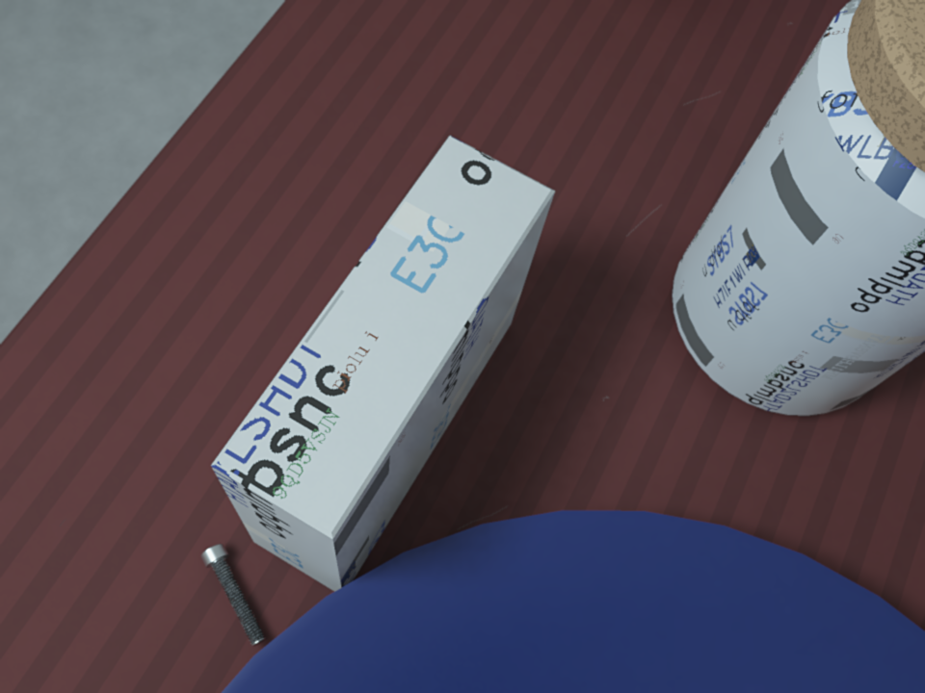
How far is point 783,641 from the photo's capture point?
9.03 inches

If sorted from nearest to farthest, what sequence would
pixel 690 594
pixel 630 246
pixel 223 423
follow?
1. pixel 690 594
2. pixel 223 423
3. pixel 630 246

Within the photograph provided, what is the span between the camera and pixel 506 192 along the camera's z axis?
20.5 centimetres

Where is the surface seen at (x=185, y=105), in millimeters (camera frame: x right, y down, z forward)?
(-399, -348, 1332)

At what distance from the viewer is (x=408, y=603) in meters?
0.221

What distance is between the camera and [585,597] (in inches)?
9.03

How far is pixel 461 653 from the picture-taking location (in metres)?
0.223

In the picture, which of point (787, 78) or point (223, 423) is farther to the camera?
point (787, 78)

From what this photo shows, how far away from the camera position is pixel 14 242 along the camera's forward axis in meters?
1.222

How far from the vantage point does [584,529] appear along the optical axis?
0.230 metres

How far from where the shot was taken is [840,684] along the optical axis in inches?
8.94

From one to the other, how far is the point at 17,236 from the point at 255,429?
1193 mm

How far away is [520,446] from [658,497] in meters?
0.041

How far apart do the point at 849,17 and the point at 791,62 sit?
5.60 inches

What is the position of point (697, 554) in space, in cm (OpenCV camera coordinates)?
(5.9, 5.2, 23.1)

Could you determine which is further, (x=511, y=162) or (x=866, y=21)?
(x=511, y=162)

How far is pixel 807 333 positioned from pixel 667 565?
0.067m
